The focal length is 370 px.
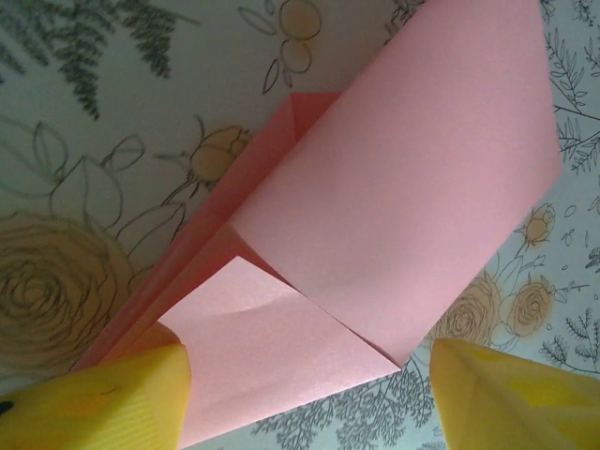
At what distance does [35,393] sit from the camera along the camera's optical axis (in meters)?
0.068

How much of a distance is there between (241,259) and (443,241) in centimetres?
7.1

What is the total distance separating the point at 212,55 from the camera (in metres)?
0.095

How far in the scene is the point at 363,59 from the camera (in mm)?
113

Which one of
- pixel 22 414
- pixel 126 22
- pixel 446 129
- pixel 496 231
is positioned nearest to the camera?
pixel 22 414

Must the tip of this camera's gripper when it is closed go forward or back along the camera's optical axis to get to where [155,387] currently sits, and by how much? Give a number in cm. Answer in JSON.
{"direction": "back", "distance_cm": 1.9}

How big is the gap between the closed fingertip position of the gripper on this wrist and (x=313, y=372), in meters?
0.025

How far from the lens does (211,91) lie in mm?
96

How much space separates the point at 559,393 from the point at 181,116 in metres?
0.103

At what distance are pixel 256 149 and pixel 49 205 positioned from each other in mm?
52

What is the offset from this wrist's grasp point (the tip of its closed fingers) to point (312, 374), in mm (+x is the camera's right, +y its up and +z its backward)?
(1, -13, -21)

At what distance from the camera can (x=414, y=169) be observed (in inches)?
4.30

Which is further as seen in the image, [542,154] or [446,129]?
[542,154]

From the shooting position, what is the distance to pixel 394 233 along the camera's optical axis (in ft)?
0.369

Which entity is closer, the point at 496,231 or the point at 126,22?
the point at 126,22

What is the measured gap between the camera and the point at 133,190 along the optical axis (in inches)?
3.65

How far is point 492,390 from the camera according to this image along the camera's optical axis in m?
0.065

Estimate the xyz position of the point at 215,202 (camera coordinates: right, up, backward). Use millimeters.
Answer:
(-24, 6, -99)

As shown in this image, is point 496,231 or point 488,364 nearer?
point 488,364

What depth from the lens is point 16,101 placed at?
80 mm

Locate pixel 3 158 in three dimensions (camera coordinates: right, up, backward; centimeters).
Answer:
(-6.7, 1.5, -8.1)

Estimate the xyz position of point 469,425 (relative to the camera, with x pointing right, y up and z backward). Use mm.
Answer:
(33, -40, -73)

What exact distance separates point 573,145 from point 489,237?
0.070 meters

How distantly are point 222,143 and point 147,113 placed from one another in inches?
0.78

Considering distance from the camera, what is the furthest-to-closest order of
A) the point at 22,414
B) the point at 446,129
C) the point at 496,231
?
the point at 496,231 → the point at 446,129 → the point at 22,414

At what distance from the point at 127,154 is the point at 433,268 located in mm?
100

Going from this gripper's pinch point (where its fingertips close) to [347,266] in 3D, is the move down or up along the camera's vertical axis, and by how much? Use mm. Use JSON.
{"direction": "up", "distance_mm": 22}
